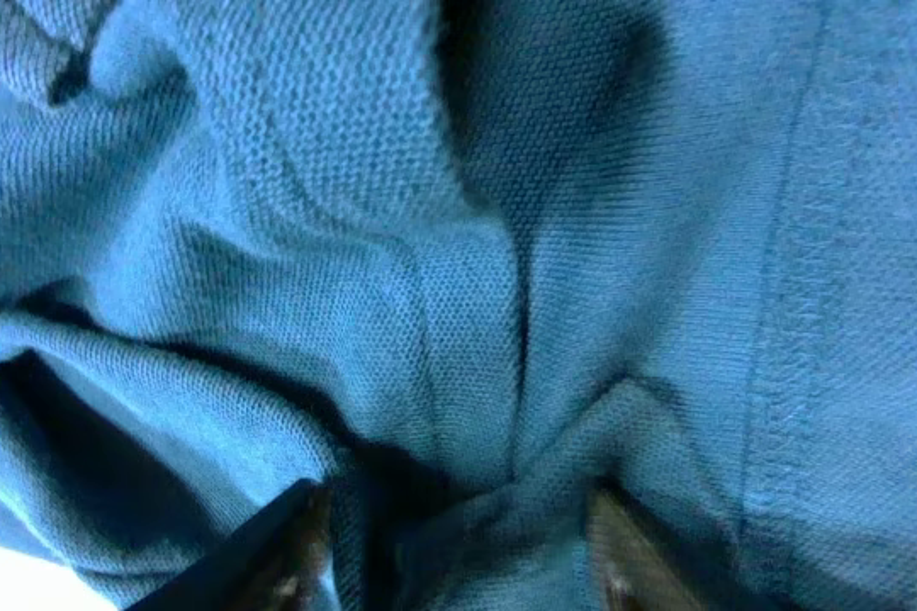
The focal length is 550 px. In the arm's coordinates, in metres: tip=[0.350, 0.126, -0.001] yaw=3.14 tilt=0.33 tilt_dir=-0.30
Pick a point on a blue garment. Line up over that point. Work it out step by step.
Blue garment: at (488, 253)
Where the gripper would land: (466, 488)
Error right in the image ≈ 0.003 m
Error up in the image ≈ 0.043 m
Image right, in the arm's axes = (cos(yaw), sin(yaw)) = (cos(3.14), sin(3.14)) = (-1.000, 0.002)
Image up, in the arm's axes = (-sin(yaw), cos(yaw)) = (-0.002, -1.000)
Move = error right * image right + error up * image up = 0.003 * (-1.000, 0.002) + 0.043 * (-0.002, -1.000) = (-0.003, -0.043) m
Target = tip + move = (0.350, 0.126) + (-0.003, -0.043) = (0.347, 0.083) m
Distance to move = sqrt((-0.003)^2 + (-0.043)^2) = 0.043 m
Lined up before moving (within 0.02 m)? 0.043 >= 0.02, so no
